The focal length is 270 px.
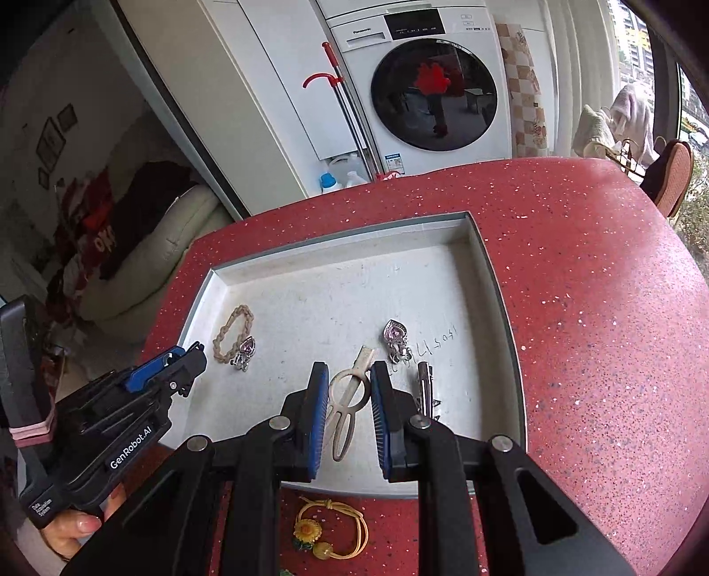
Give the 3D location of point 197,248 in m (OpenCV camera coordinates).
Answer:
(-0.272, -0.099, 0.438)

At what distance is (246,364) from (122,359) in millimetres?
1534

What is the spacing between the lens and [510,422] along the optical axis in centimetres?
12.9

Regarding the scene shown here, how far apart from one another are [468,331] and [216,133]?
958mm

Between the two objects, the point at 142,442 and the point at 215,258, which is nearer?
the point at 142,442

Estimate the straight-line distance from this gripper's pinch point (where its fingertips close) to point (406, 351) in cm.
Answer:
7.5

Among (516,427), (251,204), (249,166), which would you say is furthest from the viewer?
(251,204)

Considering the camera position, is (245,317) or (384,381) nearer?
(384,381)

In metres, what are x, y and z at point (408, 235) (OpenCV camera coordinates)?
(0.056, -0.061, 0.240)

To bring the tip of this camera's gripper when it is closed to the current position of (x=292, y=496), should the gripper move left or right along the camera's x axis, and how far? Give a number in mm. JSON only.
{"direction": "left", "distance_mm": 40}

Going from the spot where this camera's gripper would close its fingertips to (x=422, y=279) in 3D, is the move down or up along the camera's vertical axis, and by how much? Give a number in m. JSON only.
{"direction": "up", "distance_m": 0.057}

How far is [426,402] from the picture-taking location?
0.16 meters

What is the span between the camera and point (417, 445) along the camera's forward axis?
70 mm

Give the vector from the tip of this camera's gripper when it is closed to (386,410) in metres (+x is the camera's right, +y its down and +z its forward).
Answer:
(0.011, -0.002, -0.048)

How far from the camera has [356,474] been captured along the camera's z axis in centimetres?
15.5

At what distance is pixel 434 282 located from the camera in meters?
0.22

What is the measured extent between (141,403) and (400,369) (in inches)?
6.68

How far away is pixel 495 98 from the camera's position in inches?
28.09

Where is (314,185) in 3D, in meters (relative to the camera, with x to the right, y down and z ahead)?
(-0.131, -0.472, 1.018)

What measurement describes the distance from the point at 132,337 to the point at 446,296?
1.48 m

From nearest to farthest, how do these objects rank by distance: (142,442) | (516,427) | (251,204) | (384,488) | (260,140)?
(142,442)
(516,427)
(384,488)
(260,140)
(251,204)

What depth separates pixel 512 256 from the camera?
0.21 meters

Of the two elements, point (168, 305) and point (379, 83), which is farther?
point (379, 83)

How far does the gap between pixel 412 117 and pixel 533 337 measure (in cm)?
102.9

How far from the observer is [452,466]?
0.06 m

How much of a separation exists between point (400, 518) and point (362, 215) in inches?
12.03

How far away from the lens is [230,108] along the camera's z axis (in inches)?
25.22
